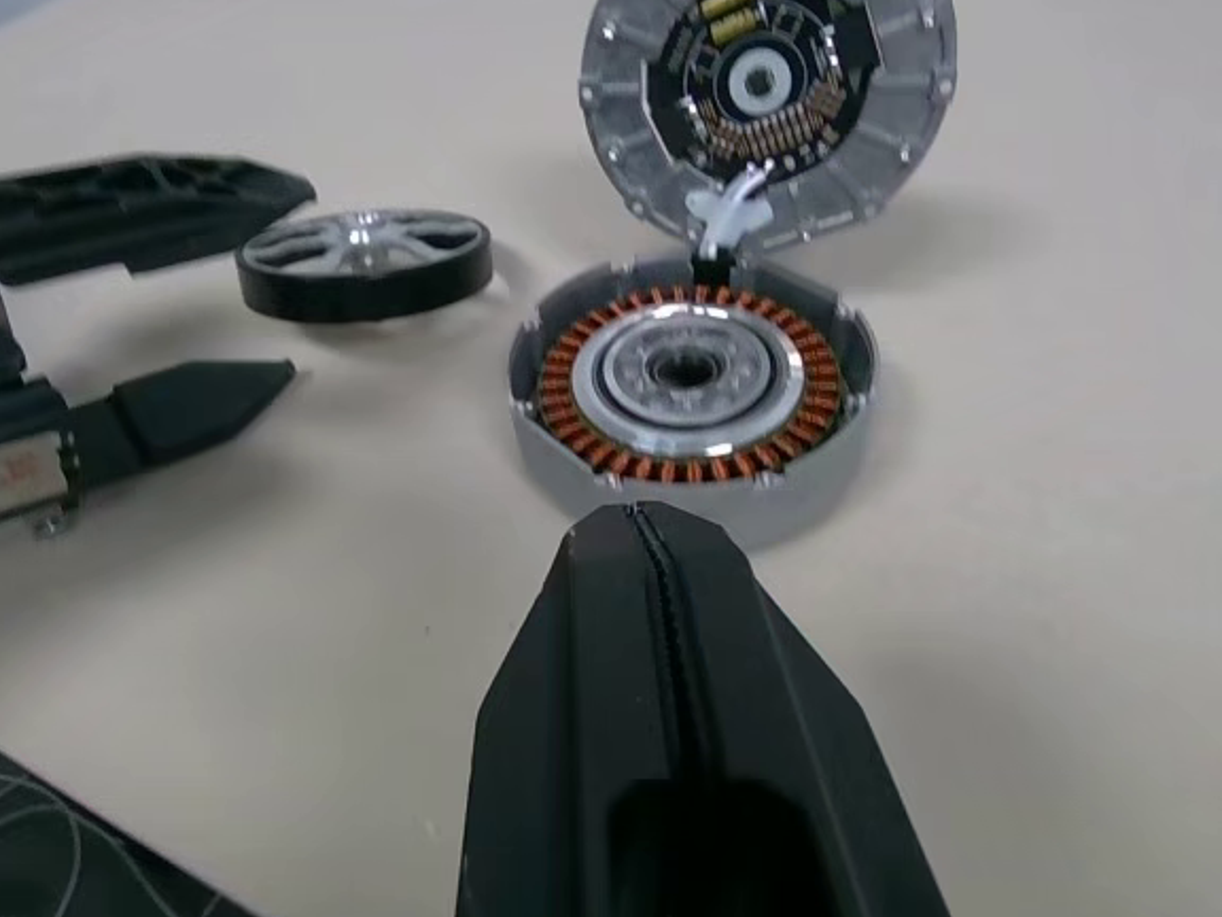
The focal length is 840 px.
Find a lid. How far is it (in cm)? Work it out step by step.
Position in the image: (766, 66)
Edge pixels: (580, 90), (953, 90)
Apparent span = 953 − 580 = 373 px
True span ≈ 9.2 cm
Distance from the camera = focal length × true span / apparent span = 840 × 9.2 / 373 = 20.7 cm
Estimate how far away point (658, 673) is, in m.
0.066
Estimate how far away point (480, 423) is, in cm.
24.2
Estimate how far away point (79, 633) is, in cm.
21.0
